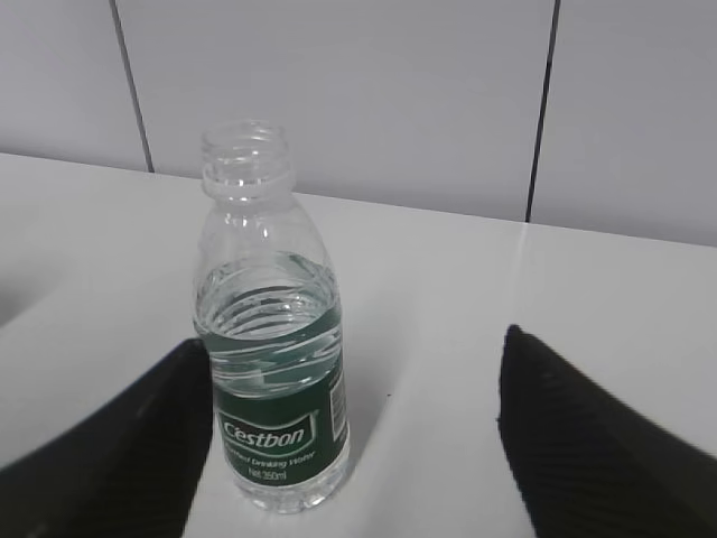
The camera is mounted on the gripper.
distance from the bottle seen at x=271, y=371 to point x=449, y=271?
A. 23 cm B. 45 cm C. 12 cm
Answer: A
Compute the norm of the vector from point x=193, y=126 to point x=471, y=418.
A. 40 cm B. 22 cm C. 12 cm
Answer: A
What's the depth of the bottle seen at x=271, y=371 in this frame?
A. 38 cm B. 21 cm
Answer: B
